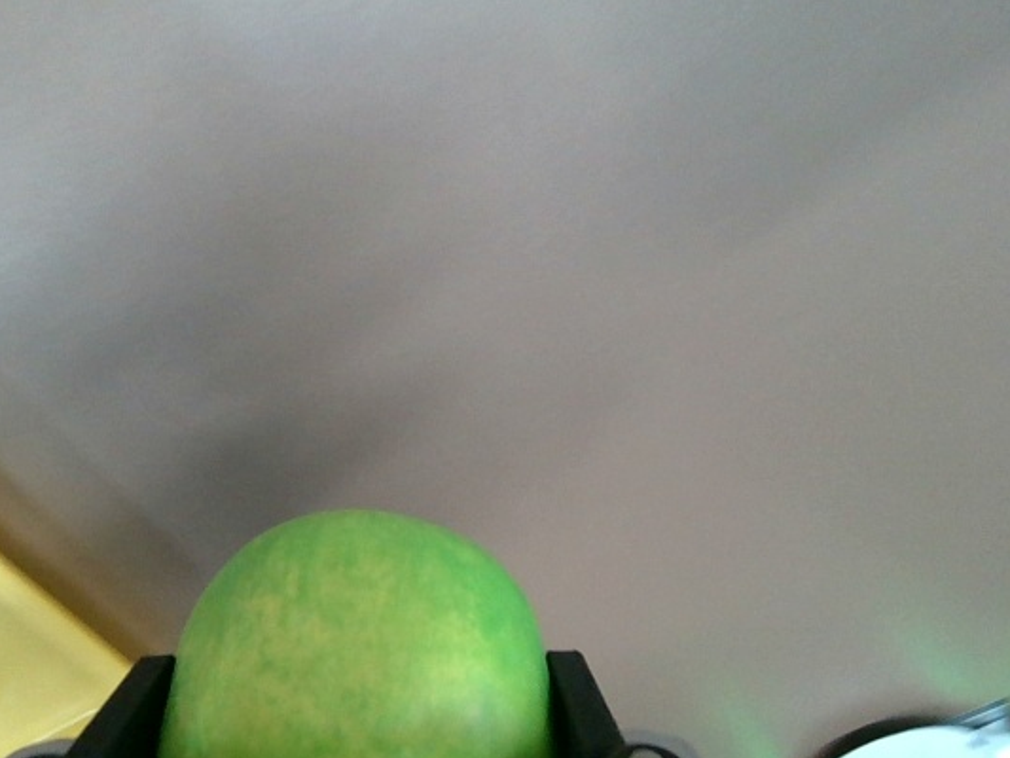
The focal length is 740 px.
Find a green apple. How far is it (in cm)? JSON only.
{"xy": [357, 713], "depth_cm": 12.1}
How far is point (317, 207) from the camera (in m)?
0.312
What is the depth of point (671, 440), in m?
0.384
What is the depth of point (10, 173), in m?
0.297
